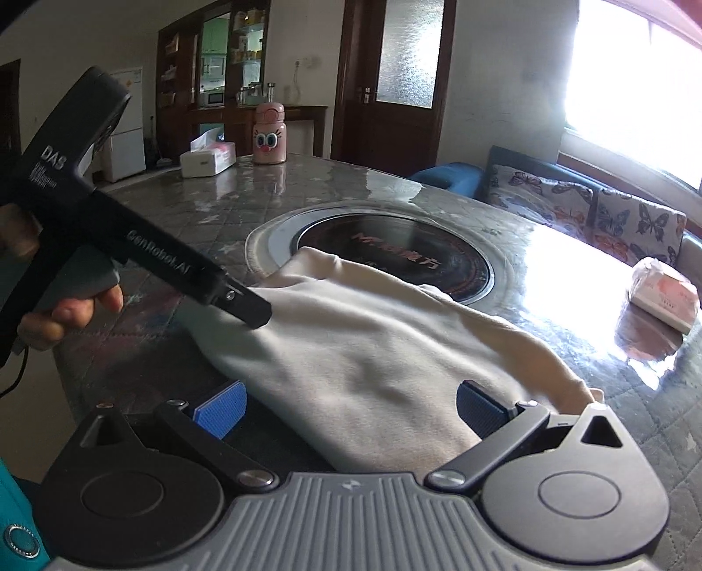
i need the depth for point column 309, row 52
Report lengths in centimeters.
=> 205.4 cm
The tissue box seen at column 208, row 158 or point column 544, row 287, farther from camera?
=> the tissue box seen at column 208, row 158
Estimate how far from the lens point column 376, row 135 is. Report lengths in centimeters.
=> 232.9 cm
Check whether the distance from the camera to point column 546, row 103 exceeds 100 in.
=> no
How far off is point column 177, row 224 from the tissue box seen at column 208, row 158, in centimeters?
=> 27.8 cm
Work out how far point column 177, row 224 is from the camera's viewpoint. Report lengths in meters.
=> 0.395 m
